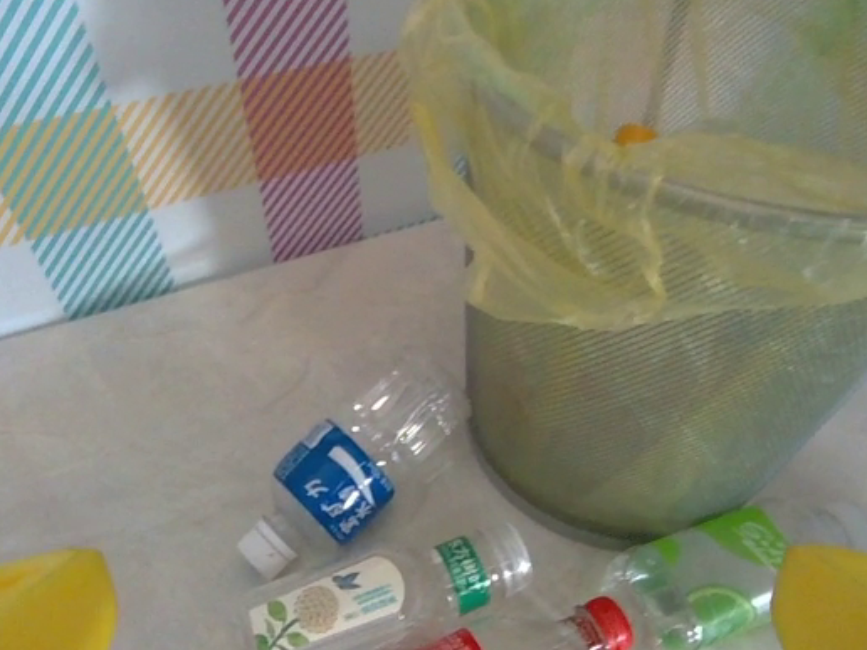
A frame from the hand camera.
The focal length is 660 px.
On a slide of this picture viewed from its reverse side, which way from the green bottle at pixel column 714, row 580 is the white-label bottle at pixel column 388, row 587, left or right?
right

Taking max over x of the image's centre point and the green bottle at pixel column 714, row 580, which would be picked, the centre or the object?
the object

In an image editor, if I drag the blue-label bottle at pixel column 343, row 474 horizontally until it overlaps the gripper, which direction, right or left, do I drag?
right

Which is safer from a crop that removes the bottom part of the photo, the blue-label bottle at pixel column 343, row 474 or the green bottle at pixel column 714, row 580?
the blue-label bottle

